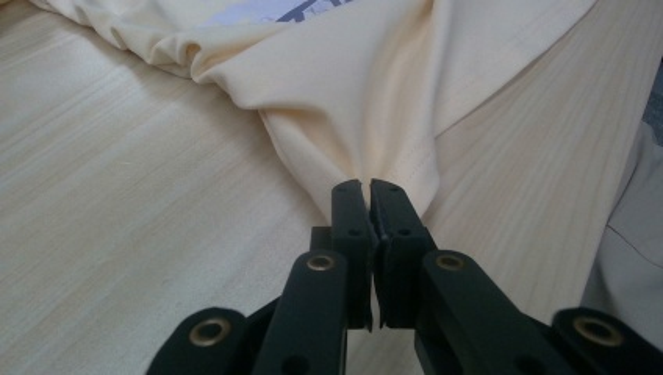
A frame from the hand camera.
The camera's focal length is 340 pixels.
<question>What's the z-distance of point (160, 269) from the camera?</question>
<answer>12.2 centimeters</answer>
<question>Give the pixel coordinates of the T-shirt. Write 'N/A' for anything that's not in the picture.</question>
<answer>(368, 86)</answer>
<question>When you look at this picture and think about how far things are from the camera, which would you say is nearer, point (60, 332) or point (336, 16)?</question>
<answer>point (60, 332)</answer>
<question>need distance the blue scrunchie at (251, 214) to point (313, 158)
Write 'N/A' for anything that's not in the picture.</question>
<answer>N/A</answer>
